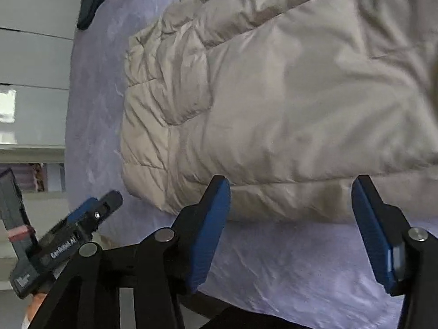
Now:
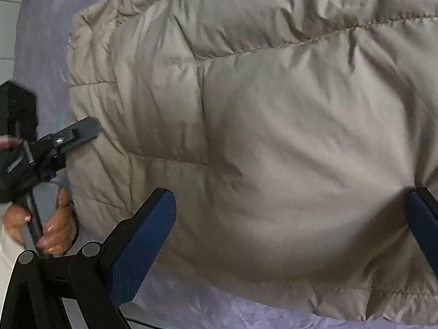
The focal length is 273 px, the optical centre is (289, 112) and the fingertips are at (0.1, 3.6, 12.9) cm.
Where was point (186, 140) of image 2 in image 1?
[200, 97]
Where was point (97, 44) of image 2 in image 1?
[148, 54]
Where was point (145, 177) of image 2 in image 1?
[179, 140]
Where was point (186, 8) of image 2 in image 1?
[199, 20]
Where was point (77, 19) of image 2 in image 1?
[132, 40]
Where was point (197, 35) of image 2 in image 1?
[205, 34]
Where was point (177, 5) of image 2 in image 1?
[195, 20]
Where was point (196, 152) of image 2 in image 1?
[204, 103]
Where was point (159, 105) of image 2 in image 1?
[187, 81]
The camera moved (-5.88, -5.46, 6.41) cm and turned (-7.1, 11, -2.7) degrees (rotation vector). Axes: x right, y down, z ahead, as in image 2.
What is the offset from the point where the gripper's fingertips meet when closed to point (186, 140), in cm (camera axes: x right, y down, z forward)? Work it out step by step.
In image 1: (200, 97)
Lens distortion: small
With the camera's turn undone = (200, 97) rotated by (7.1, -11, 2.7) degrees = (137, 54)
Shift in y = 54 − 140 = -86 px
Pixels from centre = 54 − 112 = -58 px
Depth = (focal length × move down − pixels from centre × move ahead) / shift = (273 × (-5.46) − (-58) × 6.41) / (-86) = (-1490.58 − (-371.78)) / (-86) = -1118.8 / (-86) = 13.0 cm
Right of the camera ≈ -5.1 cm
Down from the camera ≈ 1.4 cm
Offset = (right, down, depth) − fingertips = (-5.1, 1.4, 13.0) − (0.1, 3.6, 12.9) = (-5.2, -2.2, 0.1) cm
If I closed now, would that point be between the fingertips? no
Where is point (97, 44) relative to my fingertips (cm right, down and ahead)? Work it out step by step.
In image 1: (148, 54)
Lens distortion: large, but it mostly cancels out here
With the camera's turn undone = (148, 54) rotated by (7.1, -11, 2.7) degrees = (70, -2)
Shift in y = -2 − 44 = -46 px
Pixels from centre = -2 − 112 = -114 px
Depth = (focal length × move down − pixels from centre × move ahead) / shift = (273 × (-5.46) − (-114) × 6.41) / (-46) = (-1490.58 − (-730.74)) / (-46) = -759.84 / (-46) = 16.5 cm
Right of the camera ≈ -14.6 cm
Down from the camera ≈ -5.2 cm
Offset = (right, down, depth) − fingertips = (-14.6, -5.2, 16.5) − (0.1, 3.6, 12.9) = (-14.7, -8.8, 3.6) cm
If I closed now, would that point be between the fingertips? no
